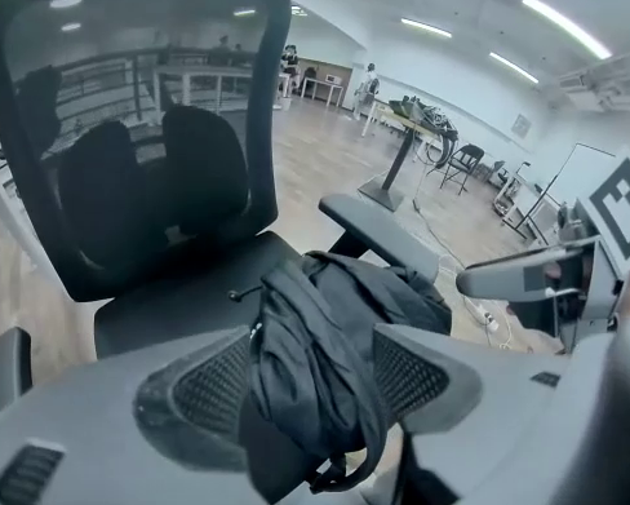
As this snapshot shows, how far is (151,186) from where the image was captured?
0.240 m

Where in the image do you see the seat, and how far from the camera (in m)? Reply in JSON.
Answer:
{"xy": [169, 288], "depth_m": 0.350}

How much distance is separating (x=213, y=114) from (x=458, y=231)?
226.6 centimetres

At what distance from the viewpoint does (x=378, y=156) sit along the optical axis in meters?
2.600

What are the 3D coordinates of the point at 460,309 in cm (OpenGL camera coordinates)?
(97.0, -40.2, -113.1)

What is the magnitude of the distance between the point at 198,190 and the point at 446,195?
2.938 metres

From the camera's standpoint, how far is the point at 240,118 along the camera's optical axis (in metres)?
0.285

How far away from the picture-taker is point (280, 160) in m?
1.762

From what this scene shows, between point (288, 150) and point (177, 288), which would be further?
point (288, 150)

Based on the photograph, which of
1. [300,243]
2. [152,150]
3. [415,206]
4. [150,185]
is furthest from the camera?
[415,206]

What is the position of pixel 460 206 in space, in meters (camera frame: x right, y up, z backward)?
(1.972, 0.586, -2.237)

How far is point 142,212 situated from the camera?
0.248m

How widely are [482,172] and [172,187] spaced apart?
604.8cm

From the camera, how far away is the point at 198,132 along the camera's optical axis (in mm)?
249

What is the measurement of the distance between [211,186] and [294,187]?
125.2 centimetres

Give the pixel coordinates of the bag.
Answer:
(324, 340)

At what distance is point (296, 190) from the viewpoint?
4.872ft

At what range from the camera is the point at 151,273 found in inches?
12.89

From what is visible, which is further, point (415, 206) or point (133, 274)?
point (415, 206)
